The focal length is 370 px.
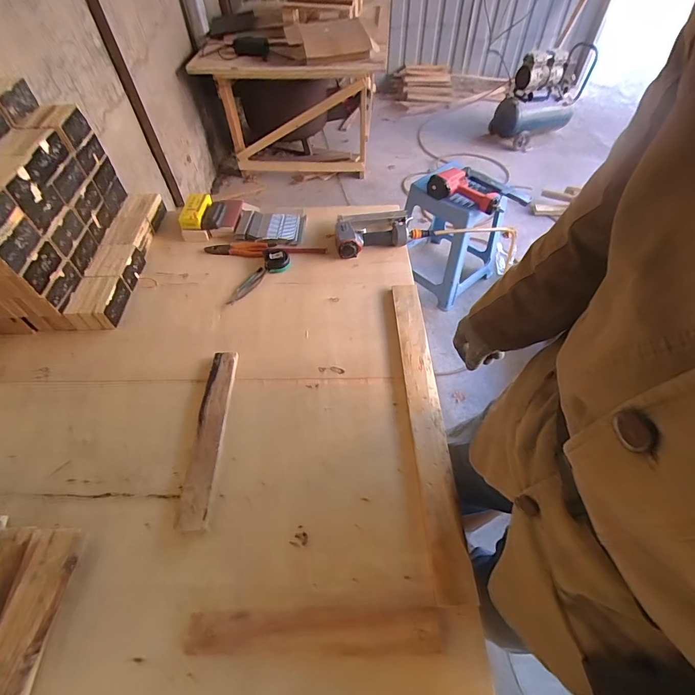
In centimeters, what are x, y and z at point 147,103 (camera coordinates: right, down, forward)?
(-76.0, -92.9, 139.9)

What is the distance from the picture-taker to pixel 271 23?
1.646 m

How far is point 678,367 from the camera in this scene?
0.579ft

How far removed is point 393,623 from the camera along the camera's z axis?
0.512 metres

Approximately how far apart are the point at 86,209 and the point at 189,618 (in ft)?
2.909

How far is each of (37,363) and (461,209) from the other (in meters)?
1.353

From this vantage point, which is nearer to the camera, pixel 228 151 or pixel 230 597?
pixel 230 597

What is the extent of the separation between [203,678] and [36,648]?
0.229 m

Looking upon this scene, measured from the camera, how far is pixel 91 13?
1.096 metres

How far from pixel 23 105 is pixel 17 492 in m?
0.805

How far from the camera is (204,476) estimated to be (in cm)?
63.5

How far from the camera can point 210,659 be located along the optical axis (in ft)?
1.638

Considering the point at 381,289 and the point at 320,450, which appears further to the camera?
the point at 381,289

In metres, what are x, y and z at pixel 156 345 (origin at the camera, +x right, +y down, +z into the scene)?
(-0.420, -0.004, 0.808)

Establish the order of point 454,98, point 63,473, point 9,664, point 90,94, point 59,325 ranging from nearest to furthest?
1. point 9,664
2. point 63,473
3. point 59,325
4. point 90,94
5. point 454,98

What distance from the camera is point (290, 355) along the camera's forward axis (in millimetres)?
810

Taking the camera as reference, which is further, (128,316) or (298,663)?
(128,316)

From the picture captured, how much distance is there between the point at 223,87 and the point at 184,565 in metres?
1.901

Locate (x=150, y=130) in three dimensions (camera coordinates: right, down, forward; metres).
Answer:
(-0.780, -0.861, 1.454)

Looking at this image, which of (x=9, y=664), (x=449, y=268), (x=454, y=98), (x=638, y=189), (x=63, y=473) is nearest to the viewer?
(x=638, y=189)

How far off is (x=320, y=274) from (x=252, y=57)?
123.4 cm

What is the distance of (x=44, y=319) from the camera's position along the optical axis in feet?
2.633

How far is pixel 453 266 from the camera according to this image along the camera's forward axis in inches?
61.23
